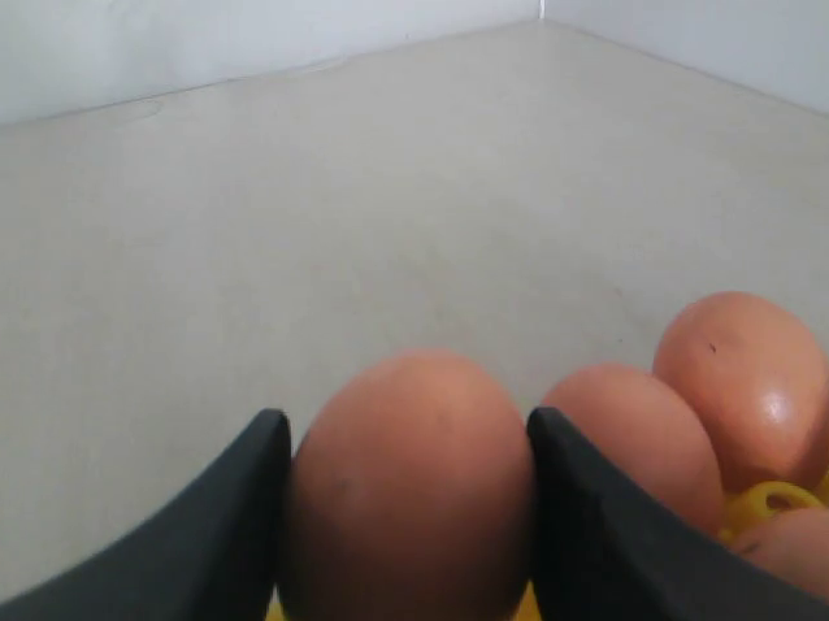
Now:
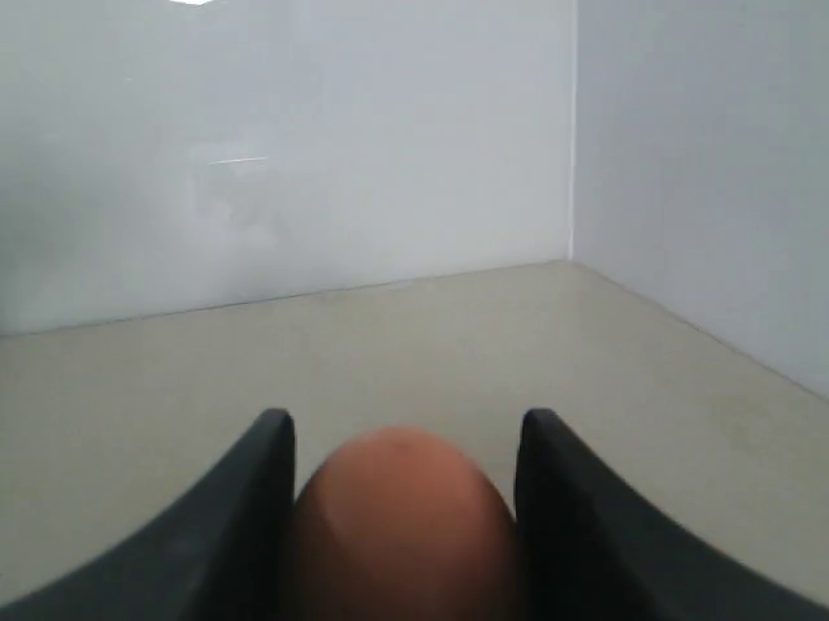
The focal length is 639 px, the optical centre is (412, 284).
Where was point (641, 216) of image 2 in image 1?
out of view
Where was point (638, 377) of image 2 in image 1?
[658, 141]
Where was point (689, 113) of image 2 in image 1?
out of view
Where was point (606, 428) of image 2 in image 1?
[629, 206]
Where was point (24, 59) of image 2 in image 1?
out of view
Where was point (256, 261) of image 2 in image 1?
[130, 41]
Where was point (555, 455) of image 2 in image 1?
on the gripper
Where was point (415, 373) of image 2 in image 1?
[363, 166]
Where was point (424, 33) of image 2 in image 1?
out of view
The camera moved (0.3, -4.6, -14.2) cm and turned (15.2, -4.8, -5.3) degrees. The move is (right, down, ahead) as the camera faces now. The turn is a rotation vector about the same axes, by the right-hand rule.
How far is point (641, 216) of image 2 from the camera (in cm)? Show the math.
Same point in image 1: out of view, so can't triangulate
Depth by eye ≈ 71.1 cm
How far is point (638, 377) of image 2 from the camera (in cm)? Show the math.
Same point in image 1: (658, 141)
Lens distortion: small
Corrected for the turn = (658, 141) rotated by (-15.2, 4.8, 5.3) degrees = (721, 337)
Parallax in x = 721 - 638 = 83 px
Pixels from centre = 721 - 412 = 309 px
Depth = (focal length * move right - pixels from centre * move ahead) / parallax = (639 * 0.3 - 309 * (-14.2)) / 83 = (191.7 - (-4387.8)) / 83 = 4579.5 / 83 = 55.2 cm
